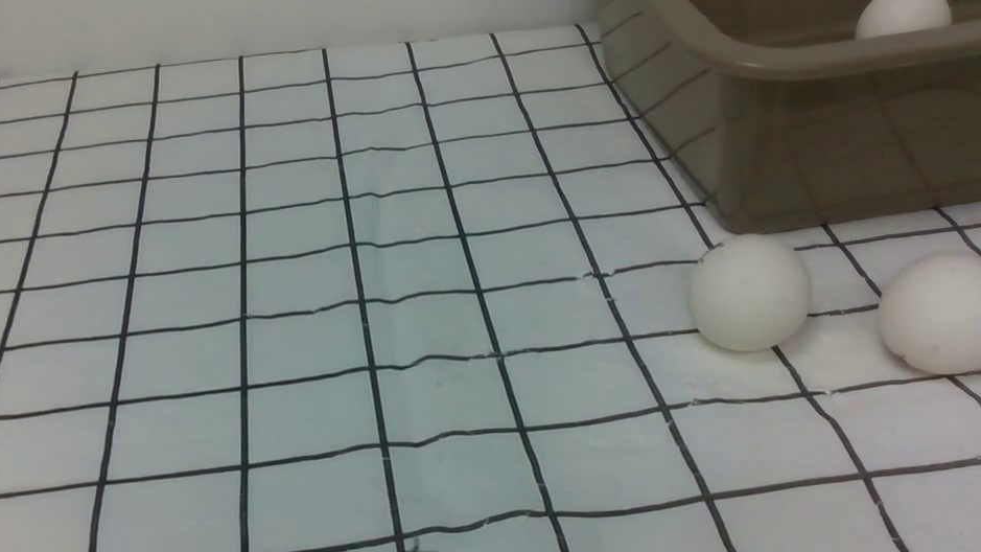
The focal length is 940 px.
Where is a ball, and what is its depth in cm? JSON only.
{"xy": [751, 275], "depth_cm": 31.4}
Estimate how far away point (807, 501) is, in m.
0.283
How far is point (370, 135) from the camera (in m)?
0.463
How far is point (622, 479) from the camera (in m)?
0.294
